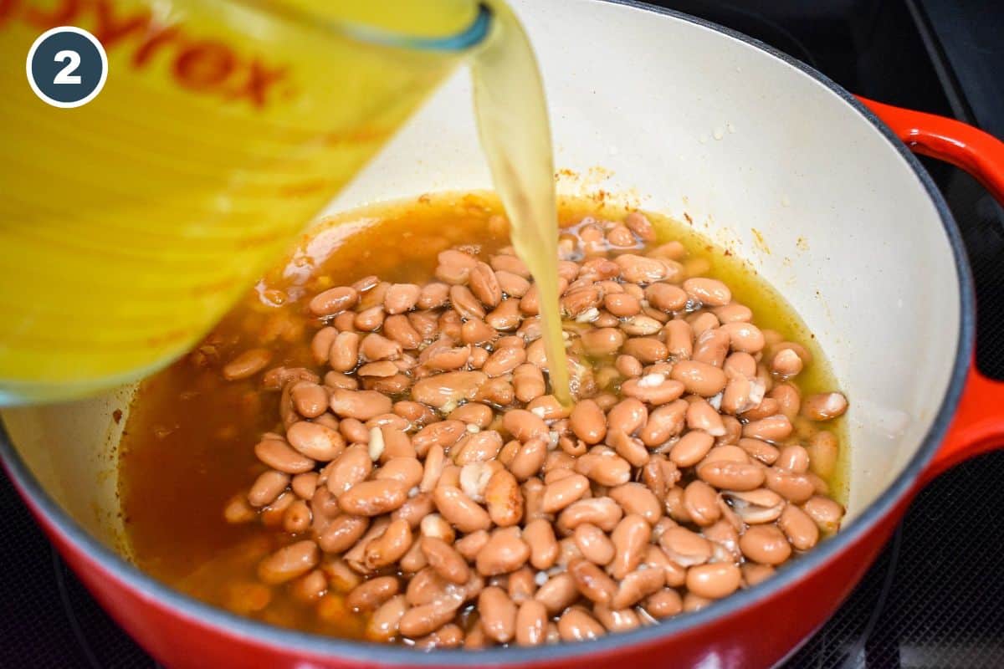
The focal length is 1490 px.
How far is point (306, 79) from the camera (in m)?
0.285
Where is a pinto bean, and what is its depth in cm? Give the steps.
Location: (373, 497)
Opposite edges: (338, 503), (407, 492)
Size in the image = sqrt((407 - 338)^2 + (503 - 492)^2) = 70 px
Physical size ≈ 1.7 cm
Depth = focal length * physical size / size in the image = 1490 * 1.7 / 70 = 36.2 cm
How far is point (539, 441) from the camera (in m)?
0.378
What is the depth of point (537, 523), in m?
0.357
